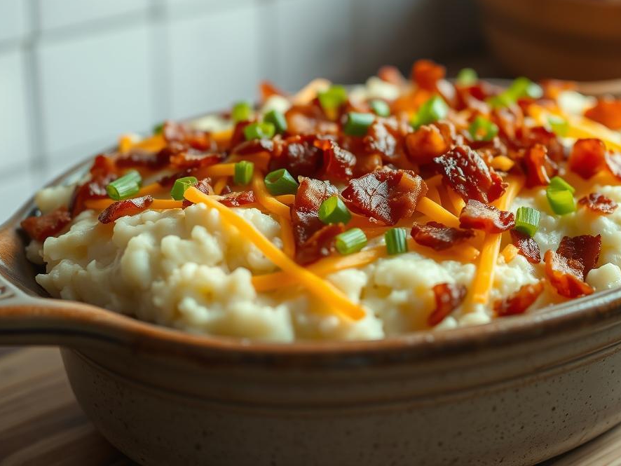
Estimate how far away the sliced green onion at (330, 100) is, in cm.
97.6
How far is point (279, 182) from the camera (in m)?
0.877
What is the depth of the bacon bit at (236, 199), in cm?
86.4
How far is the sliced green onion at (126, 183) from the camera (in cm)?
89.1
